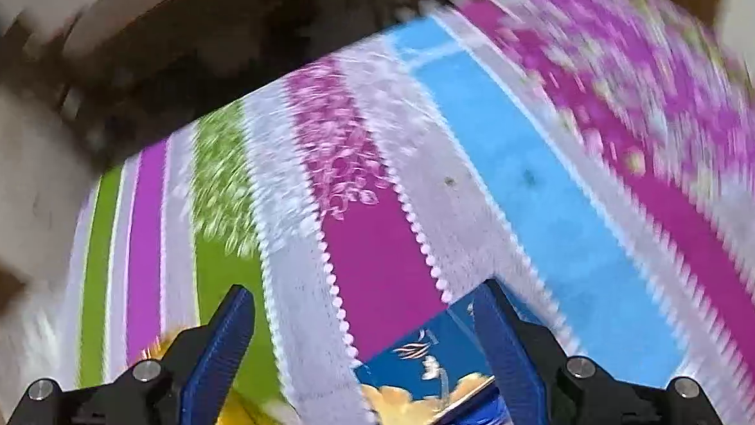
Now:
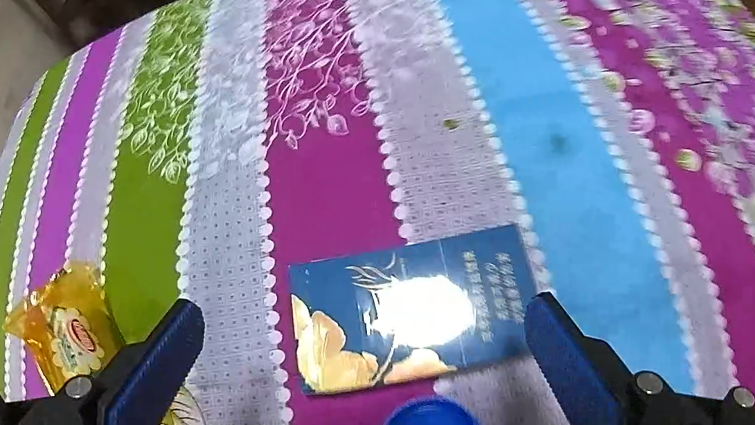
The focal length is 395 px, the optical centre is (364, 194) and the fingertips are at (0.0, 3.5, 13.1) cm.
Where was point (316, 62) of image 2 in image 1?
[342, 152]
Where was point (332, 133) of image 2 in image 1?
[366, 204]
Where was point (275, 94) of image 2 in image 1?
[317, 182]
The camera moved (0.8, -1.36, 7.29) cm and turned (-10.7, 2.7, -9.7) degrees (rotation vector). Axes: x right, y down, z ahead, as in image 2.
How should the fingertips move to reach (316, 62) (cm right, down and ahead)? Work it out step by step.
In image 1: (342, 152)
Lens distortion: too large to triangulate
Estimated depth ≈ 22.9 cm
Right of the camera ≈ -2.9 cm
Down from the camera ≈ -8.0 cm
From the fingertips = (right, down, depth) - fingertips = (-2.9, -8.0, 22.9) - (0.0, 3.5, 13.1) = (-2.9, -11.5, 9.8) cm
Between the fingers? no
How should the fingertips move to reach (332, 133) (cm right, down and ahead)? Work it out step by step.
In image 1: (366, 204)
Lens distortion: small
With the camera's turn undone = (366, 204) rotated by (10.7, -2.7, 9.7) degrees = (352, 129)
Disparity in x = 352 - 332 = 20 px
Pixels from centre = 352 - 364 = -12 px
Depth = (focal length * move right - pixels from centre * move ahead) / disparity = (395 * 0.8 - (-12) * 7.29) / 20 = (316 - (-87.48)) / 20 = 403.48 / 20 = 20.2 cm
Right of the camera = (x - centre x) * depth / focal length = (332 - 364) * 20.2 / 395 = -1.6 cm
Down from the camera = (y - centre y) * depth / focal length = (133 - 194) * 20.2 / 395 = -3.1 cm
From the fingertips = (right, down, depth) - fingertips = (-1.6, -3.1, 20.2) - (0.0, 3.5, 13.1) = (-1.6, -6.6, 7.1) cm
Between the fingers? no
